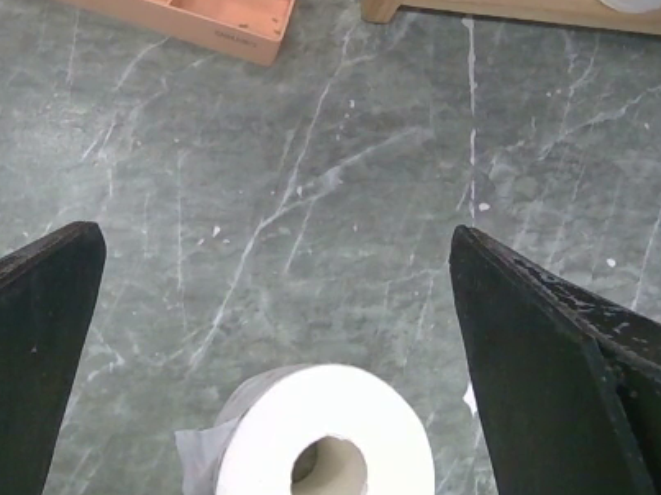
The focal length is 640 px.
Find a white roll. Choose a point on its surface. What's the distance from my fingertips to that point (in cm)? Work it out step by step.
Where the fingertips would meet: pixel (305, 244), depth ≈ 14.9 cm
White roll: pixel (340, 494), depth ≈ 32.2 cm
Ahead = object depth − fingertip depth = 32.2 − 14.9 = 17.3 cm
Right of the fingertips ≈ 1.9 cm
Down from the fingertips ≈ 14.8 cm
Total distance = √(ahead² + right² + down²) = √(17.3² + 1.9² + 14.8²) = 22.8 cm
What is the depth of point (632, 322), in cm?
8.8
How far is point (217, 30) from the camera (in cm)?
46.2
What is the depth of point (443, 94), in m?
0.52
